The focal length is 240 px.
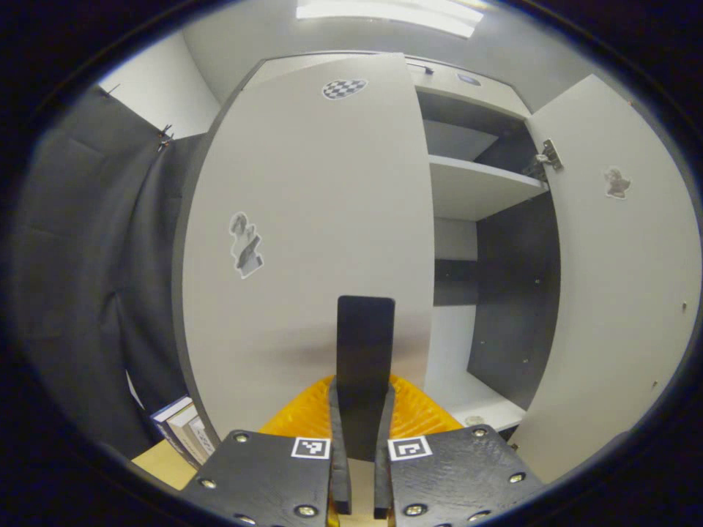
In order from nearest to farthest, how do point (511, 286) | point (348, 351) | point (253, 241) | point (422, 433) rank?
1. point (422, 433)
2. point (348, 351)
3. point (253, 241)
4. point (511, 286)

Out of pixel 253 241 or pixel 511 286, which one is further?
pixel 511 286

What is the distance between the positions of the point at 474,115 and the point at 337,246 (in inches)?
15.59

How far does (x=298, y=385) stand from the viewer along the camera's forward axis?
14.5 centimetres

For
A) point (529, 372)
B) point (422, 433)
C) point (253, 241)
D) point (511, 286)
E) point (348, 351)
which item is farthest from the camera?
point (511, 286)

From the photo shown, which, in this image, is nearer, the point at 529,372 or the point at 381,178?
the point at 381,178

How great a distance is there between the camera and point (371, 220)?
0.156 m

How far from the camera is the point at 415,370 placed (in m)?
0.140

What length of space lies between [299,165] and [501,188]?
29.3 centimetres

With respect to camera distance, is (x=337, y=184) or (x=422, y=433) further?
(x=337, y=184)

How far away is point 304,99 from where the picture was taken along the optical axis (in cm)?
17.4

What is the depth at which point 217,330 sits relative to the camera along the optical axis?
0.495 feet

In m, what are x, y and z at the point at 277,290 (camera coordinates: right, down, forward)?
(-0.050, 0.021, 0.153)

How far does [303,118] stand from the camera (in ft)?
0.554

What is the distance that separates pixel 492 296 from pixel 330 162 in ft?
1.412

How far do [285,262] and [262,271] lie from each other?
0.019 metres

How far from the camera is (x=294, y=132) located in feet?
0.546

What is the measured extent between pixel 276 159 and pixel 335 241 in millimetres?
93

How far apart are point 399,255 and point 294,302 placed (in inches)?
3.09

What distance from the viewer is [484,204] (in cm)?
36.1

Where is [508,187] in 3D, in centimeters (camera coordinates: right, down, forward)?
(23.4, -13.0, 27.6)

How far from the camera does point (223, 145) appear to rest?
0.166m

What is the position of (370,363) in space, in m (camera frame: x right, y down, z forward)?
(0.010, 0.061, 0.116)
